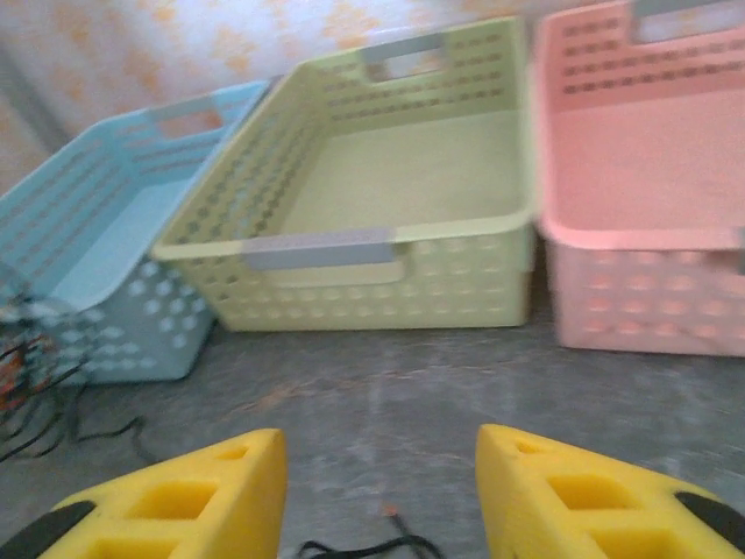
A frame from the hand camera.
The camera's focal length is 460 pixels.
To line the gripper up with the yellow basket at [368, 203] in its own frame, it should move 0.3 inches to the left and 1.5 inches down.
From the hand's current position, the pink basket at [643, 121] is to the right.
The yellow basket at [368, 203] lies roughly 11.8 inches from the fingertips.
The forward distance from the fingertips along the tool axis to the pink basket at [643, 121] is 12.2 inches.
